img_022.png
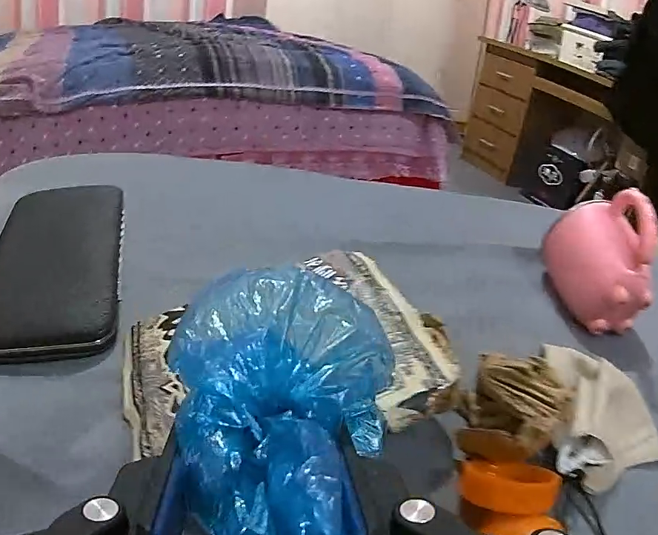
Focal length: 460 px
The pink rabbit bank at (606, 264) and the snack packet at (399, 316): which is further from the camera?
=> I think the pink rabbit bank.
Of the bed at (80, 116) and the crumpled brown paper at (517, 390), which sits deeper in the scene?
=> The bed is farther.
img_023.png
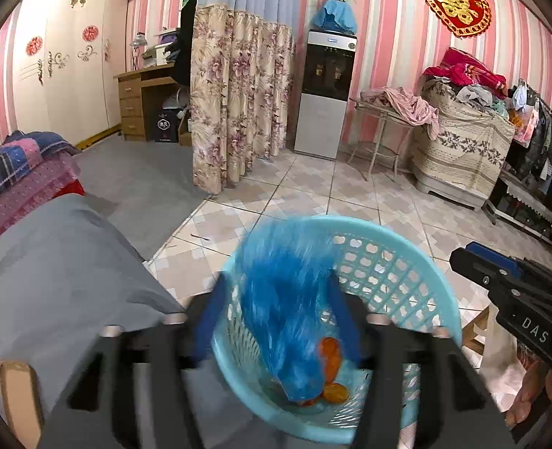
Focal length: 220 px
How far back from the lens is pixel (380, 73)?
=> Looks like 142.0 centimeters.
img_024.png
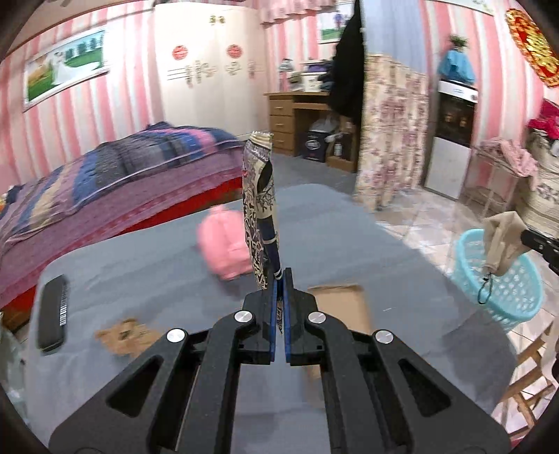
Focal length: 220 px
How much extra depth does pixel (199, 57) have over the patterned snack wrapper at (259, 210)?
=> Pixel (199, 57) is farther by 177.0 centimeters.
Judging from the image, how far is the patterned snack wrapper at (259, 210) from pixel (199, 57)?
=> Best guess: 278.4 centimeters.
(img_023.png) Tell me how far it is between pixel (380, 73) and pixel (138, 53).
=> About 248.3 centimeters apart.
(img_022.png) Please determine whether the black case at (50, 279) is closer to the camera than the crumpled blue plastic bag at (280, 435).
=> No
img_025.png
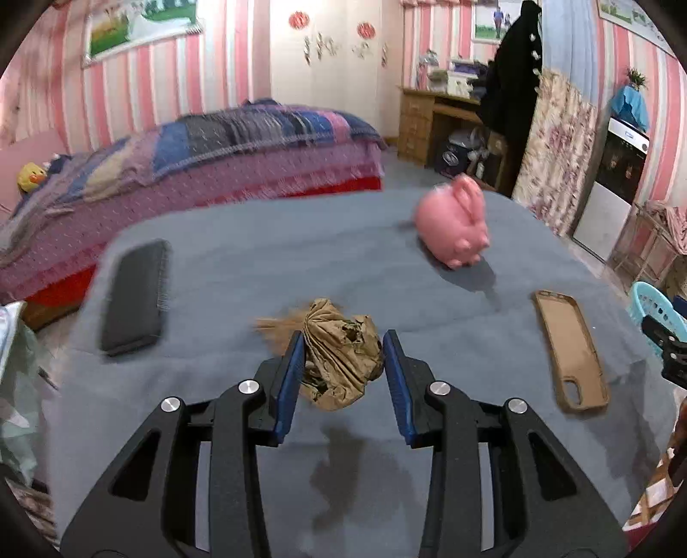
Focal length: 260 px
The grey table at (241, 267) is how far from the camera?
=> Roughly 26.5 centimeters.
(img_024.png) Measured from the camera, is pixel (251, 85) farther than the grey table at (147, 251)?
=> Yes
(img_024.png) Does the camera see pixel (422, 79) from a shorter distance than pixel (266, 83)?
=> Yes
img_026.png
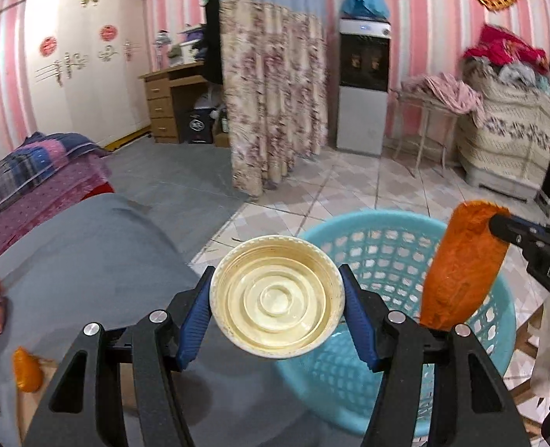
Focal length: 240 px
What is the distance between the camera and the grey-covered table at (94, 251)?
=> Maybe 23.7 centimeters.
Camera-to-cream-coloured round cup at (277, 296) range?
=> The camera is 11.3 centimeters from the cream-coloured round cup at (277, 296).
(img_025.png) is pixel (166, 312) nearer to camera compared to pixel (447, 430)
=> No
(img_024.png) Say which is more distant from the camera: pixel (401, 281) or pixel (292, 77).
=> Pixel (292, 77), it's more distant.
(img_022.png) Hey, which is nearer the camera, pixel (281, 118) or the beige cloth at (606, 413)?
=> The nearer one is the beige cloth at (606, 413).
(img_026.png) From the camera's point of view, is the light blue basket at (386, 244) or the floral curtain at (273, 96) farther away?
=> I'd go with the floral curtain.
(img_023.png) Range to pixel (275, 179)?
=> 137.7 centimeters, roughly.
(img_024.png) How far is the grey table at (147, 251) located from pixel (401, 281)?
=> That's roughly 40.8 centimeters.
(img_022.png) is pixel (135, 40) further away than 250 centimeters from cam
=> No
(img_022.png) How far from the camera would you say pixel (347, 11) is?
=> Roughly 234.2 centimeters.
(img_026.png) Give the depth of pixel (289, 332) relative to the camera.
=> Around 10.1 centimeters.
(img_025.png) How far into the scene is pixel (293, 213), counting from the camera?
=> Somewhere near 34.7 centimeters.
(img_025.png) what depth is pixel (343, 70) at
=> About 207.5 centimeters.
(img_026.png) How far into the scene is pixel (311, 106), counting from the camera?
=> 129.9 centimeters from the camera.
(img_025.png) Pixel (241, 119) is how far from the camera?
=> It's roughly 95.9 centimeters from the lens.
